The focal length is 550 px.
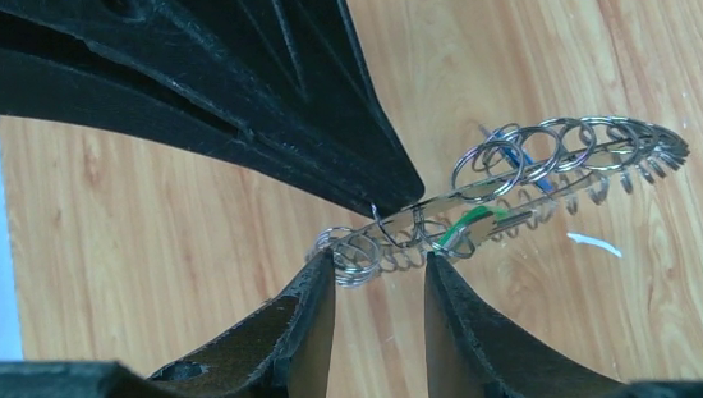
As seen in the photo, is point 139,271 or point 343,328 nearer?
point 343,328

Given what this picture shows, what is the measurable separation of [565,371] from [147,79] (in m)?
0.10

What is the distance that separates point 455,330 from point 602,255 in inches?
10.66

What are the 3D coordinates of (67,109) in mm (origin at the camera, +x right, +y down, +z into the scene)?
(-62, -20, 124)

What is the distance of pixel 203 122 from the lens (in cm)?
12.7

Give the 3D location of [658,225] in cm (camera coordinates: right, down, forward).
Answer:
(18.1, 1.6, 31.3)

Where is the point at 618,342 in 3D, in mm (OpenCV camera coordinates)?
(160, 86, 321)

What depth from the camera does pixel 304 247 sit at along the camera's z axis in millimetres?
437

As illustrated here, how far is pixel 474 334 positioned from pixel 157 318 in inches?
18.74

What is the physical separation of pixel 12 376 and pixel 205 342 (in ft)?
1.57

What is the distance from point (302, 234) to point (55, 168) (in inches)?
12.85

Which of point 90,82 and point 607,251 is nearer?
point 90,82

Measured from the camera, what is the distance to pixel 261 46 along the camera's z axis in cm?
13.3

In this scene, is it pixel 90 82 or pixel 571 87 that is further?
pixel 571 87

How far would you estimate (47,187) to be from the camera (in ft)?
2.00

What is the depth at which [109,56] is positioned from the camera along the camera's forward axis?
11.5cm

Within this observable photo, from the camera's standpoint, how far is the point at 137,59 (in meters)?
0.11

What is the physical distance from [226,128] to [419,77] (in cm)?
28.7

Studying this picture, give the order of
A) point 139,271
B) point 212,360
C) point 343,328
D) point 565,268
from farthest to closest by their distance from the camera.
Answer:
point 139,271 > point 343,328 > point 565,268 > point 212,360

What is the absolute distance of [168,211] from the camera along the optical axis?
51.5 centimetres

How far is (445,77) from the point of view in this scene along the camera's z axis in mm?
385

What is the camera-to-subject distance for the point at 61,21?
0.349 ft

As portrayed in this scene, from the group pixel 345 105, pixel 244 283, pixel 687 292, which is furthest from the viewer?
pixel 244 283
